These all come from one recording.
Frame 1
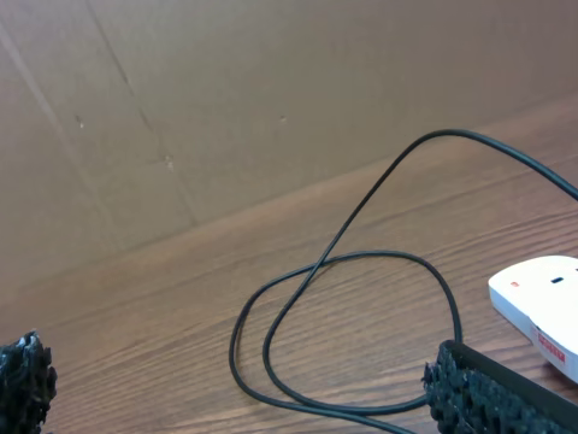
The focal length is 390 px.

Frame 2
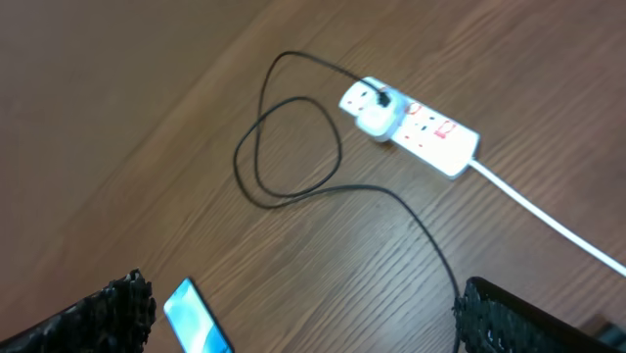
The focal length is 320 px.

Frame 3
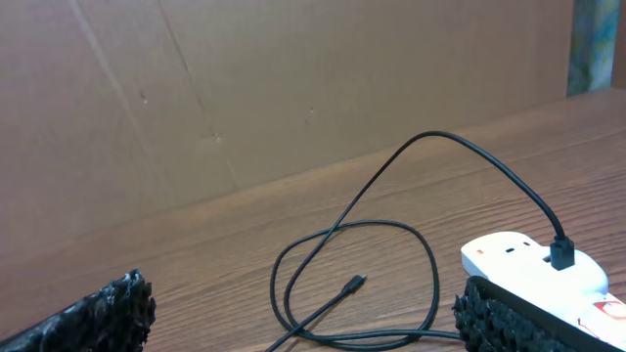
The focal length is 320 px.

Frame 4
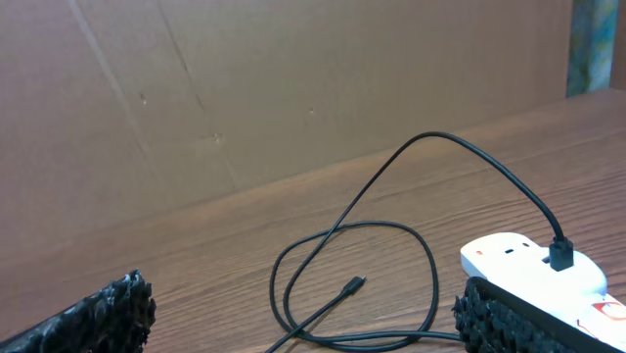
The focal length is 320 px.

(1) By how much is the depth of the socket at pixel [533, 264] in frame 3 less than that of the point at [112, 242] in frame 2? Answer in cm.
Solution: 44.7 cm
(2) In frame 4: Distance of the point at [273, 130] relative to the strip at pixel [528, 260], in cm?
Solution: around 47.0 cm
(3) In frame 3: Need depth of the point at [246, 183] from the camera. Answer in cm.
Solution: around 65.7 cm
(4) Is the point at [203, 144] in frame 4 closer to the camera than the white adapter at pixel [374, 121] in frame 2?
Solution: nope
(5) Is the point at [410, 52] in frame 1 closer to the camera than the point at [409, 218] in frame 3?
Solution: nope
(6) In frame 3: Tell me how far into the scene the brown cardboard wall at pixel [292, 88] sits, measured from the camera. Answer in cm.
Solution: around 58.8 cm
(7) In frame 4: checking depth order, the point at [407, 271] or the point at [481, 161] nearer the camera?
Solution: the point at [407, 271]
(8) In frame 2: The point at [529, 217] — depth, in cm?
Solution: around 36.9 cm
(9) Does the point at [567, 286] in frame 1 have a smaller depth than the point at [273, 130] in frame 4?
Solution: yep
